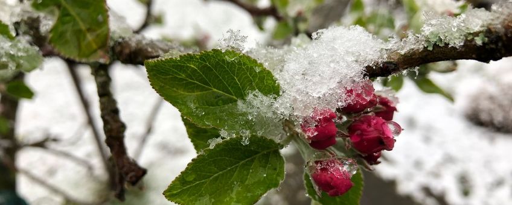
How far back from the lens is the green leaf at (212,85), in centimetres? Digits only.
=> 19.6
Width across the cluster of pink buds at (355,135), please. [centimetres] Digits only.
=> 3.3
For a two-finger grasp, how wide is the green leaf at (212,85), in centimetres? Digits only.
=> 2.4
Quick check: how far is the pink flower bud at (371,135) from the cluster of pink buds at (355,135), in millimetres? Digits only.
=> 6
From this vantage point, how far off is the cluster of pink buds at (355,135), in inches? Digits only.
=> 7.8
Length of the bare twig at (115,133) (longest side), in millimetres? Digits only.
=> 52
